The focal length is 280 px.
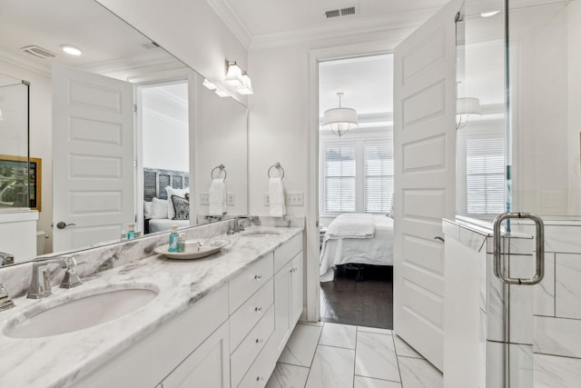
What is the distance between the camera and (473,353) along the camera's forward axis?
1111mm

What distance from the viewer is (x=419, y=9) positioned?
216 centimetres

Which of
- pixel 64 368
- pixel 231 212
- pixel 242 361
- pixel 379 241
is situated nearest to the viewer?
pixel 64 368

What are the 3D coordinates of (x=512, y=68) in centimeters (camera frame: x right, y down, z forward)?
(93, -53, 116)

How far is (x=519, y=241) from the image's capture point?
0.91 meters

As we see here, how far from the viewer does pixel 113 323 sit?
2.27ft

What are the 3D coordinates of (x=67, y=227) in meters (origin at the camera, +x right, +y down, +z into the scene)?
(-0.87, 0.13, 1.08)

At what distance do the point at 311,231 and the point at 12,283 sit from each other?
1.93 m

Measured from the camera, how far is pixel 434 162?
6.05 ft

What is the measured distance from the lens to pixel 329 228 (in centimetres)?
386

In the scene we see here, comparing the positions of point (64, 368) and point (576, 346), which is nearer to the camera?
point (64, 368)

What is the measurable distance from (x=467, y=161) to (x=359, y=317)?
1.71 metres

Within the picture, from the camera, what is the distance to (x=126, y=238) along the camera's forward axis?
1.33 m

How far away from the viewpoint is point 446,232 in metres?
1.45

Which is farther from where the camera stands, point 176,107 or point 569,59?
point 176,107

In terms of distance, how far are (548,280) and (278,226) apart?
1801mm

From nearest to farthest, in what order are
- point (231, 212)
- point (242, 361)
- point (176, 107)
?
point (242, 361) → point (176, 107) → point (231, 212)

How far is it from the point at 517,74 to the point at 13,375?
1845 mm

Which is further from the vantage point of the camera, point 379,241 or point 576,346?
point 379,241

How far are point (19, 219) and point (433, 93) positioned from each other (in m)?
2.20

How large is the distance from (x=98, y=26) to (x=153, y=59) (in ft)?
1.08

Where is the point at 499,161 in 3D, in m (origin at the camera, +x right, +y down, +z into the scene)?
(0.85, -0.13, 1.12)

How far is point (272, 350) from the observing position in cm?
162
